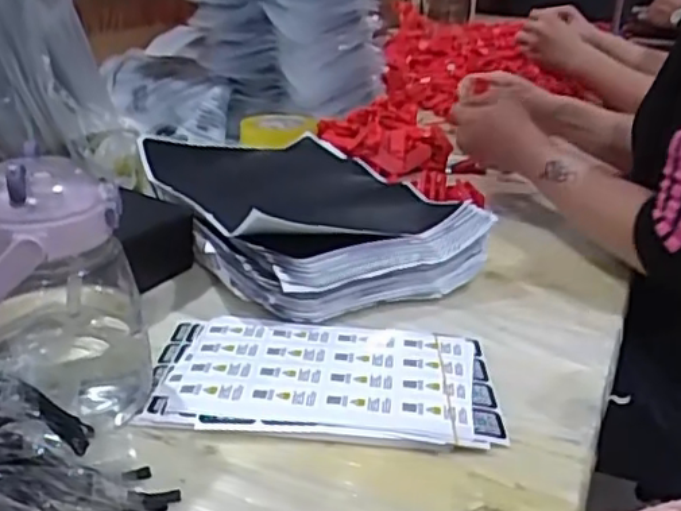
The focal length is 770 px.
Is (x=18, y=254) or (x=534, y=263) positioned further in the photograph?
(x=534, y=263)

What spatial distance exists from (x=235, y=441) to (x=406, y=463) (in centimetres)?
11.4

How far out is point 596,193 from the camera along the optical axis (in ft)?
2.500

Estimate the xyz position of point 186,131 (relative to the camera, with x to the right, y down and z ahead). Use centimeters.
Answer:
(-22.4, -17.9, 113.1)

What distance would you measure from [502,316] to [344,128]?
438mm

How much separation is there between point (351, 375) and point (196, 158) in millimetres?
397

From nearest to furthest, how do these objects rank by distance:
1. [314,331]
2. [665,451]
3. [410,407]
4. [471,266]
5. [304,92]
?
1. [410,407]
2. [314,331]
3. [471,266]
4. [665,451]
5. [304,92]

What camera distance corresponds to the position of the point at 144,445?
499 mm

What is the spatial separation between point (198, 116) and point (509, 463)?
78.0 centimetres

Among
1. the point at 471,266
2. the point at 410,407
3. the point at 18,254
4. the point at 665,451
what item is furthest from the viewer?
the point at 665,451

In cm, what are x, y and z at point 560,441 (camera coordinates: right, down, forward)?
(14.9, 12.7, 52.5)

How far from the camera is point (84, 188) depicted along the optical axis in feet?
1.579

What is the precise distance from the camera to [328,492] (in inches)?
18.39

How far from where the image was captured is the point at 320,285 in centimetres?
64.8

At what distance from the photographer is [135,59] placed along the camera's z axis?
1.264m

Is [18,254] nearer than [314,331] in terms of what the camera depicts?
Yes

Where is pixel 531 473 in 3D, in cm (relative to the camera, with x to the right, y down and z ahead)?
(12.2, 14.0, 49.0)

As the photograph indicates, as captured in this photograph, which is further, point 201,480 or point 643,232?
point 643,232

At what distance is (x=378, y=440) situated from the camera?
508mm

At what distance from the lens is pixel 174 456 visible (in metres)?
0.490

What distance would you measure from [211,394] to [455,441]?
0.172 metres

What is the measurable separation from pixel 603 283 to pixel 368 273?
0.239 m

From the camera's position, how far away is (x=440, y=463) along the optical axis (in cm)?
49.7
